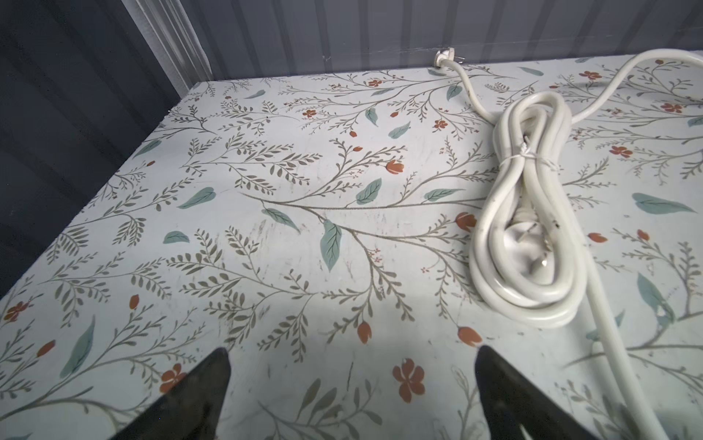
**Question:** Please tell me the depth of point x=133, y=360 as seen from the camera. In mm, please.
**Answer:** Approximately 144 mm.

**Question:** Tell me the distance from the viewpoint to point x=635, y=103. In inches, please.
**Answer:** Close to 9.3 in.

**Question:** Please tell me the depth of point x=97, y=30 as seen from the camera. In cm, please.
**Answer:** It's roughly 27.3 cm from the lens.

